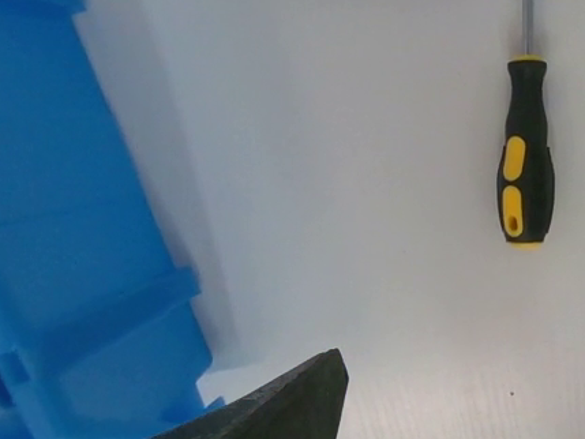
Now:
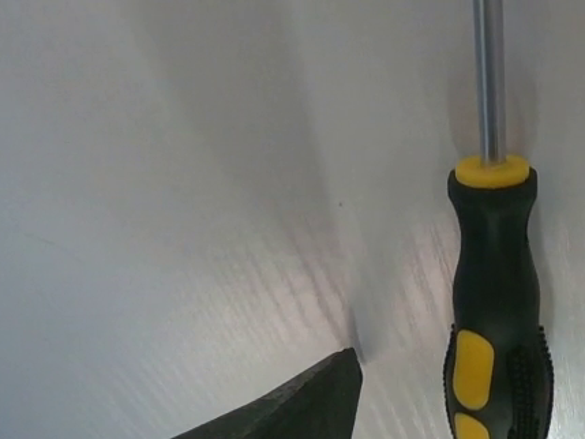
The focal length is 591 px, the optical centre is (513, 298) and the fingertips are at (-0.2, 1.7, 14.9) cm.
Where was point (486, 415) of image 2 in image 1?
[519, 183]
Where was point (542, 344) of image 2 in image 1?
[548, 154]
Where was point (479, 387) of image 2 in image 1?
[516, 166]
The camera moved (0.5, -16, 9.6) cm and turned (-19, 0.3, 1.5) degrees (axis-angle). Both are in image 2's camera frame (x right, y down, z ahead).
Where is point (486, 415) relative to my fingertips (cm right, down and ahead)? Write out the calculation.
In image 1: (519, 183)
Lens distortion: small
With the camera's turn undone = (519, 183) rotated by (19, -0.3, -1.5) degrees = (510, -43)
Shift in y = -43 - 415 = -458 px
Pixels from centre = -43 - 298 = -341 px
Depth = (focal length * move down - pixels from centre * move ahead) / shift = (591 * (-16) - (-341) * 9.6) / (-458) = (-9456 - (-3273.6)) / (-458) = -6182.4 / (-458) = 13.5 cm
Right of the camera = (x - centre x) * depth / focal length = (486 - 513) * 13.5 / 591 = -0.6 cm
Down from the camera = (y - centre y) * depth / focal length = (415 - 298) * 13.5 / 591 = 2.7 cm
From the fingertips = (right, down, depth) - fingertips = (-0.6, 2.7, 13.5) - (-0.2, 1.7, 14.9) = (-0.4, 1.0, -1.4) cm
Would the fingertips close on that exact spot? yes
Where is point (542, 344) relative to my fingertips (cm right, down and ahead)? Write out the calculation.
In image 1: (548, 154)
Lens distortion: small
With the camera's turn undone = (548, 154) rotated by (19, -0.3, -1.5) degrees = (543, -82)
Shift in y = -82 - 344 = -426 px
Pixels from centre = -82 - 298 = -380 px
Depth = (focal length * move down - pixels from centre * move ahead) / shift = (591 * (-16) - (-380) * 9.6) / (-426) = (-9456 - (-3648)) / (-426) = -5808 / (-426) = 13.6 cm
Right of the camera = (x - centre x) * depth / focal length = (542 - 513) * 13.6 / 591 = 0.7 cm
Down from the camera = (y - centre y) * depth / focal length = (344 - 298) * 13.6 / 591 = 1.1 cm
From the fingertips = (right, down, depth) - fingertips = (0.7, 1.1, 13.6) - (-0.2, 1.7, 14.9) = (0.9, -0.6, -1.3) cm
Would the fingertips close on that exact spot? maybe
